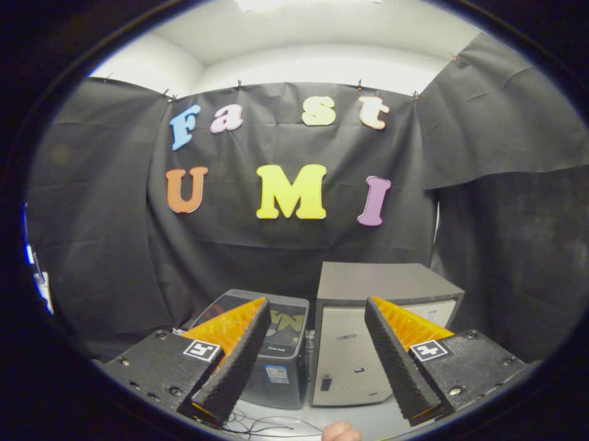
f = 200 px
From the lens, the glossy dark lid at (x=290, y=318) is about 63.2 cm away.
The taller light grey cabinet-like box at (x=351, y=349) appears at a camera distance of 36.2 cm.
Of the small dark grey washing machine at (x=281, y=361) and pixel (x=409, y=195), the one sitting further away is pixel (x=409, y=195).
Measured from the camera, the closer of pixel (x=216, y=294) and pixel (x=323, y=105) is pixel (x=323, y=105).
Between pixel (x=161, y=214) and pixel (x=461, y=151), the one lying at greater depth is pixel (x=161, y=214).
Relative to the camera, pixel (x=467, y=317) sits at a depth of 49.2 cm.
